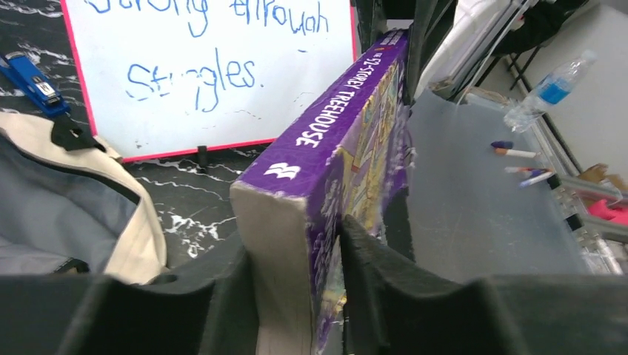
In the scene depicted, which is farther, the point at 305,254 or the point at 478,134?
the point at 478,134

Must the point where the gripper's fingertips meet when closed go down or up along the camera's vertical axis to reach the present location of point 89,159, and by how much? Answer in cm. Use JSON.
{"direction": "up", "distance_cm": 4.3}

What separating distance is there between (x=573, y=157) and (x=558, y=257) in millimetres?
2229

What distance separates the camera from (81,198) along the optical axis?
0.384m

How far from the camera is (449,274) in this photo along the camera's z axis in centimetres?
51.5

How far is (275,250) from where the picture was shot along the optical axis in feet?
0.302

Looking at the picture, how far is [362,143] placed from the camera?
5.08 inches

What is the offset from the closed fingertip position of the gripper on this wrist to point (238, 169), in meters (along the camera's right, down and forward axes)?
(-0.111, -0.035, 0.370)

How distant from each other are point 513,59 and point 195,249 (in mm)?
3372

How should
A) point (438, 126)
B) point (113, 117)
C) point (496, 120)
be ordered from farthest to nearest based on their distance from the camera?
point (496, 120) → point (438, 126) → point (113, 117)

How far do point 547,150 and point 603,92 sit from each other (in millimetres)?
2041

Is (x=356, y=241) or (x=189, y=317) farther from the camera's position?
(x=356, y=241)

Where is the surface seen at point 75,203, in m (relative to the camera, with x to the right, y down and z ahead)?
(-0.284, 0.027, 0.385)

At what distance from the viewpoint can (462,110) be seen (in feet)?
2.713

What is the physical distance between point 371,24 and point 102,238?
37.1 centimetres

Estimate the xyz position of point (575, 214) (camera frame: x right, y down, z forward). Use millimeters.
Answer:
(559, 72, 660)

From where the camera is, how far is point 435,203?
1.971 feet

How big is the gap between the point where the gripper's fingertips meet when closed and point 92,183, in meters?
0.348

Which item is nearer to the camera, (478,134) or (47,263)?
(47,263)

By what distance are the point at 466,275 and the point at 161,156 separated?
1.695 ft

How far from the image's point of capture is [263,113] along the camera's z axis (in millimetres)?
516

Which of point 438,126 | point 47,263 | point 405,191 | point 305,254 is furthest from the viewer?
point 438,126

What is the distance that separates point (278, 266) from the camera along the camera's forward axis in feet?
0.313

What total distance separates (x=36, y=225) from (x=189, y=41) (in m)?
0.304

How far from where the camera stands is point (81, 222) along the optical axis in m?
0.377

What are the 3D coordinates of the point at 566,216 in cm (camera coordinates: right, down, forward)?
(56.0, 7.7, 68.4)

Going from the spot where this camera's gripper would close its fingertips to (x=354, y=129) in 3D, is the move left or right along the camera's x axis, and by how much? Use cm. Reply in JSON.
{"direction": "right", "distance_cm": 1.9}
